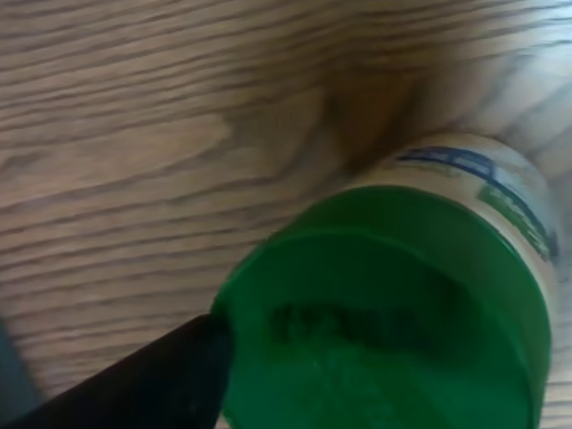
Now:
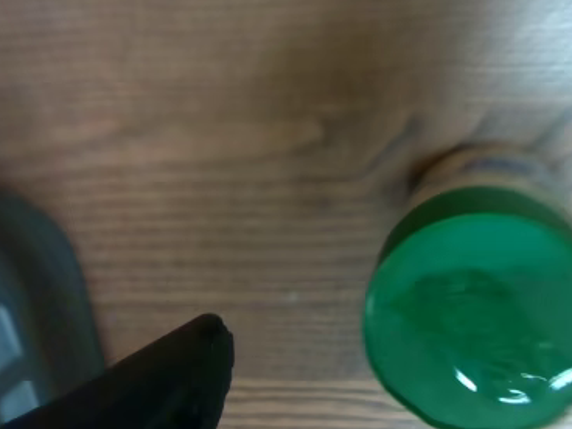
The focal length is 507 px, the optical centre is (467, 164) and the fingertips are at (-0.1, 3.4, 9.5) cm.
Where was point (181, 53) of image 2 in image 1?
[51, 66]
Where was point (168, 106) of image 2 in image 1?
[52, 129]
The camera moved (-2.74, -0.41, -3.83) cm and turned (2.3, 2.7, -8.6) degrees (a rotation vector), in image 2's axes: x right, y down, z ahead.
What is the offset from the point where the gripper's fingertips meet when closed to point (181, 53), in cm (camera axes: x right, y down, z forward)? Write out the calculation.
In image 1: (51, 66)
Lens distortion: small
With the camera's turn undone = (51, 66) rotated by (-2.3, -2.7, 8.6) degrees = (33, 19)
Parallax in x = 33 − 181 = -148 px
Pixels from centre = 33 − 467 = -434 px
Depth = (focal length × move right − pixels from centre × move ahead) / parallax = (507 × (-2.74) − (-434) × (-3.83)) / (-148) = (-1389.18 − 1662.22) / (-148) = -3051.4 / (-148) = 20.6 cm
Right of the camera = (x − centre x) × depth / focal length = (181 − 467) × 20.6 / 507 = -11.6 cm
Down from the camera = (y − centre y) × depth / focal length = (53 − 164) × 20.6 / 507 = -4.5 cm
Offset = (right, down, depth) − fingertips = (-11.6, -4.5, 20.6) − (-0.1, 3.4, 9.5) = (-11.5, -7.9, 11.1) cm
Between the fingers? no
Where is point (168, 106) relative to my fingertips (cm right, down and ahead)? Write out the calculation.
In image 1: (52, 129)
Lens distortion: small
With the camera's turn undone = (52, 129) rotated by (-2.3, -2.7, 8.6) degrees = (21, 83)
Parallax in x = 21 − 168 = -147 px
Pixels from centre = 21 − 467 = -446 px
Depth = (focal length × move right − pixels from centre × move ahead) / parallax = (507 × (-2.74) − (-446) × (-3.83)) / (-147) = (-1389.18 − 1708.18) / (-147) = -3097.36 / (-147) = 21.1 cm
Right of the camera ≈ -12.6 cm
Down from the camera ≈ -2.5 cm
Offset = (right, down, depth) − fingertips = (-12.6, -2.5, 21.1) − (-0.1, 3.4, 9.5) = (-12.5, -5.9, 11.6) cm
Between the fingers? no
